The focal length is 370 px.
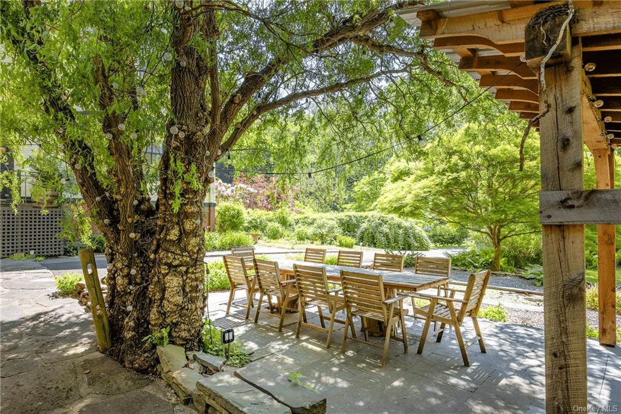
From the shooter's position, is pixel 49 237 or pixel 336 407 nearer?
pixel 336 407

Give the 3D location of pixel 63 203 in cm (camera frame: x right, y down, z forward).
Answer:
(-307, -4, 455)

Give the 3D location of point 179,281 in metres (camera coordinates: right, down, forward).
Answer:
(-1.21, 0.69, 3.38)

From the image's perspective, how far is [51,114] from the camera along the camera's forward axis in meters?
3.10

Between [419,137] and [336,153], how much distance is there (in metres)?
1.49

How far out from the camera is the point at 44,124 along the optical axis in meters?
2.87

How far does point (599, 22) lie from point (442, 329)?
3244 millimetres

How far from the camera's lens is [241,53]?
4.60 metres

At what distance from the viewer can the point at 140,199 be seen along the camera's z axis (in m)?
3.71

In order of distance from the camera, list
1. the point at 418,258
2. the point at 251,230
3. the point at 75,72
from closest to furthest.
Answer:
the point at 75,72 → the point at 418,258 → the point at 251,230

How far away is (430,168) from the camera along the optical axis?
8.98 m

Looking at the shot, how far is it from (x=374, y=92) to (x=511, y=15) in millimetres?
3378

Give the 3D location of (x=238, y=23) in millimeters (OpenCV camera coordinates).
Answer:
(-833, -2119, 4234)

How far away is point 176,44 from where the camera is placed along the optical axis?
2939mm

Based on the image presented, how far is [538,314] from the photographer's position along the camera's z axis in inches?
223

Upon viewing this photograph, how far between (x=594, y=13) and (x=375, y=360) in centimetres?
314

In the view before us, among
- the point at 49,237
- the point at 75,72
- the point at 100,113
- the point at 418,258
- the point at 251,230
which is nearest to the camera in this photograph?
the point at 75,72

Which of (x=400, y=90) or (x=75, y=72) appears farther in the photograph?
(x=400, y=90)

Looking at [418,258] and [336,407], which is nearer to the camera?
[336,407]

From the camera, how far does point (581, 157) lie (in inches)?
71.8

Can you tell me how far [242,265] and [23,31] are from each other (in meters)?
3.29

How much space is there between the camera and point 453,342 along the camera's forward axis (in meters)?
4.11

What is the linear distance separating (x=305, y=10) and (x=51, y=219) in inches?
464
